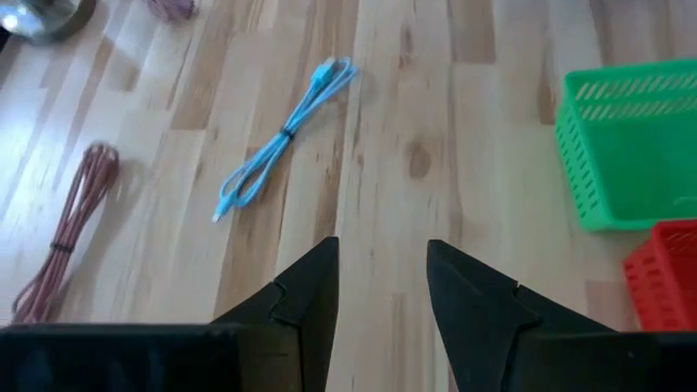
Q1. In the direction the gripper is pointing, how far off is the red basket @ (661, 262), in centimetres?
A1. 7.5 cm

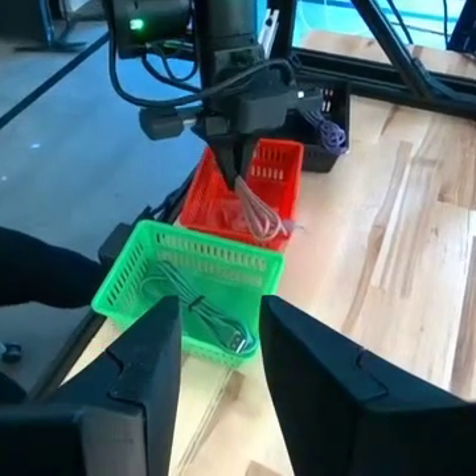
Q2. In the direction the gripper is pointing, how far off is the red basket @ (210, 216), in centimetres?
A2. 40.2 cm

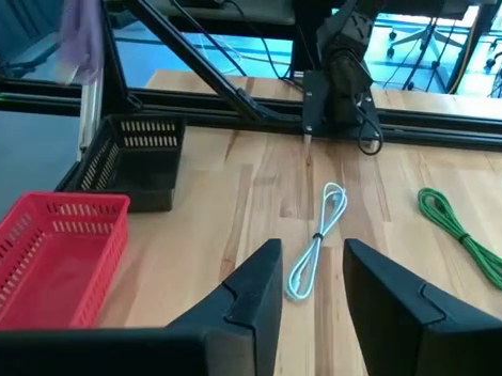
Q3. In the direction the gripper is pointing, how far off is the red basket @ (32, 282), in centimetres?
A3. 20.2 cm

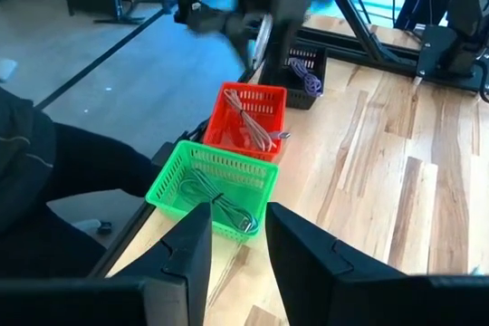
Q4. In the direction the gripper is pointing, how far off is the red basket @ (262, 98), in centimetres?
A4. 43.2 cm

